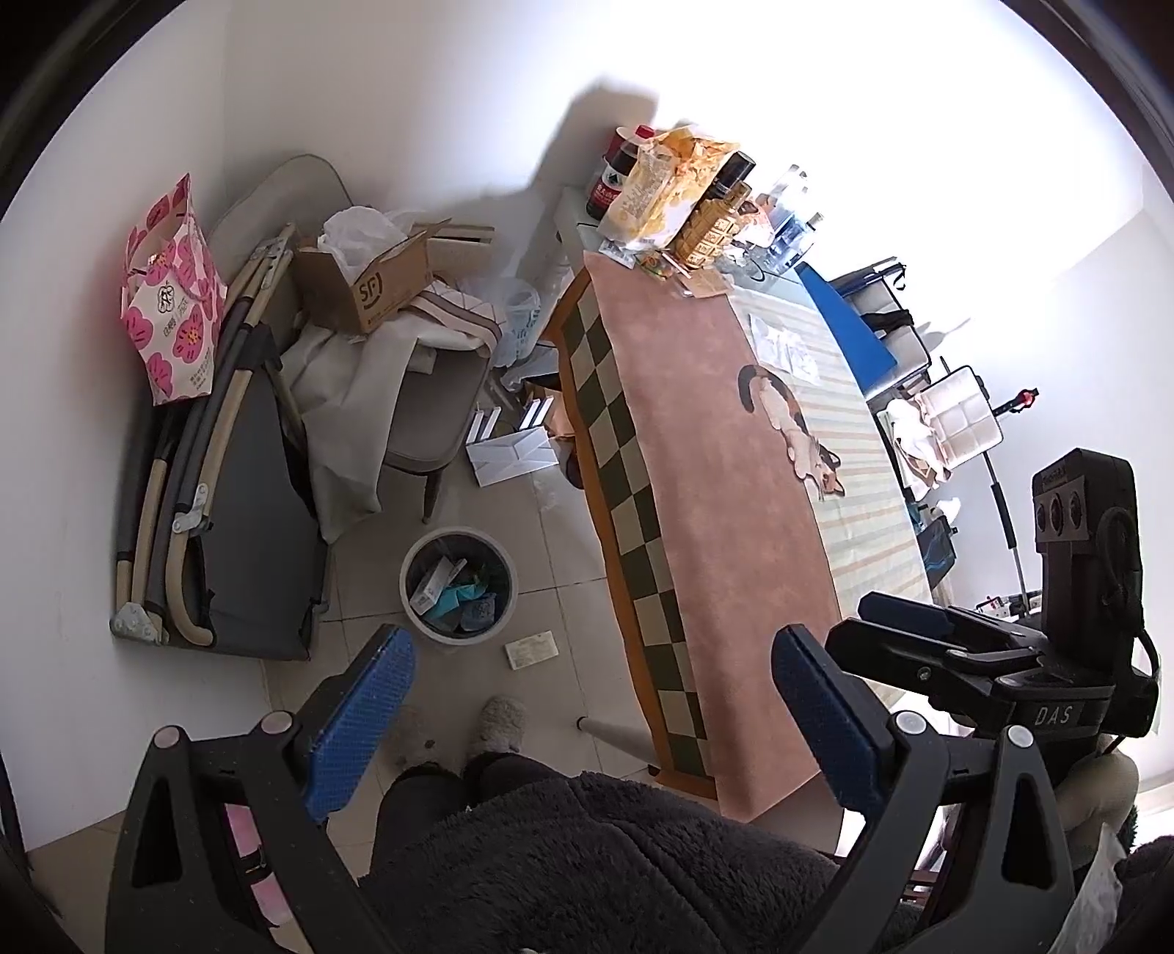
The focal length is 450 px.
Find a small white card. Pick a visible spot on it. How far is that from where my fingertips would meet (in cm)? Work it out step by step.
Where the fingertips would meet: pixel (588, 613), depth ≈ 13.1 cm
Small white card: pixel (530, 650), depth ≈ 114.0 cm
Ahead = object depth - fingertip depth = 114.0 - 13.1 = 100.9 cm
Right of the fingertips ≈ -15.5 cm
Down from the fingertips ≈ 37.4 cm
Total distance = √(ahead² + right² + down²) = √(100.9² + (-15.5)² + 37.4²) = 108.7 cm
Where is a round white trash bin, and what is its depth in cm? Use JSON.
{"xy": [459, 584], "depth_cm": 94.4}
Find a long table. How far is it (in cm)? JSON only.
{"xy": [720, 514], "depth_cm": 61.3}
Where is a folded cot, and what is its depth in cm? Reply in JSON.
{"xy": [243, 514], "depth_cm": 49.2}
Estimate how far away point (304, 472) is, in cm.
76.6
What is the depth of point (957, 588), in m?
2.11
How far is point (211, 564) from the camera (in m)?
0.41
